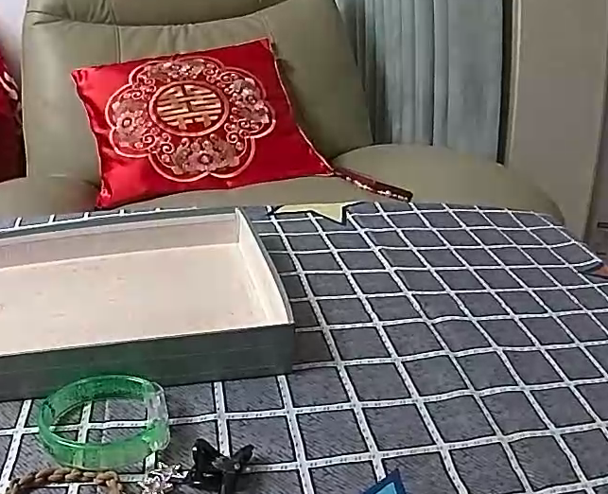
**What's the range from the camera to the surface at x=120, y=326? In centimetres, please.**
approximately 39.2 centimetres

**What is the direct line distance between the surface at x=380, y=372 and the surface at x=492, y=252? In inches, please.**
approximately 9.8 inches

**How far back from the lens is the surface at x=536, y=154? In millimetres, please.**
approximately 1219 millimetres

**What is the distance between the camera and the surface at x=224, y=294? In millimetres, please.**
approximately 443 millimetres

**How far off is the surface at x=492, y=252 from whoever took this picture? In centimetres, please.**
approximately 55.5 centimetres

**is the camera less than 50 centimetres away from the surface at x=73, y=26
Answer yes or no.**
no

